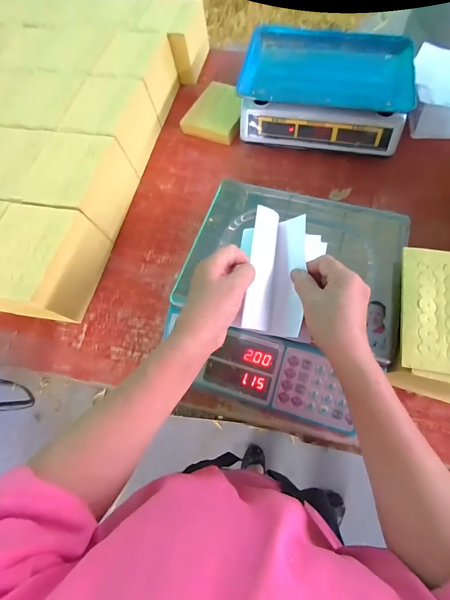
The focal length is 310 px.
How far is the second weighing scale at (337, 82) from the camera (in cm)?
63.8
